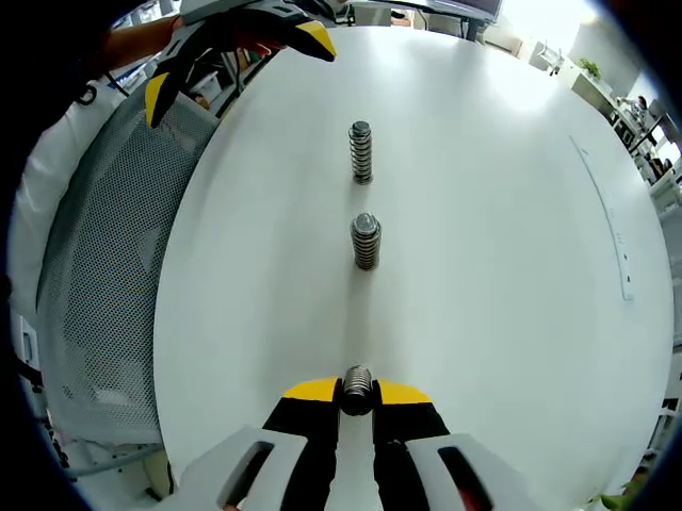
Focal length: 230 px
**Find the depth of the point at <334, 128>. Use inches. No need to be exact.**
Somewhere near 8 inches.

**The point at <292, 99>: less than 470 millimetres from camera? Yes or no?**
yes

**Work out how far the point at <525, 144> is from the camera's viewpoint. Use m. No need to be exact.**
Around 0.19 metres.

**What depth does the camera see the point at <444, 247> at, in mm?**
Approximately 162 millimetres.

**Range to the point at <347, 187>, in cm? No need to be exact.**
Somewhere near 18 centimetres.

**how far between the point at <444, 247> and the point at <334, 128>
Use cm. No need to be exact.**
Approximately 16 centimetres.

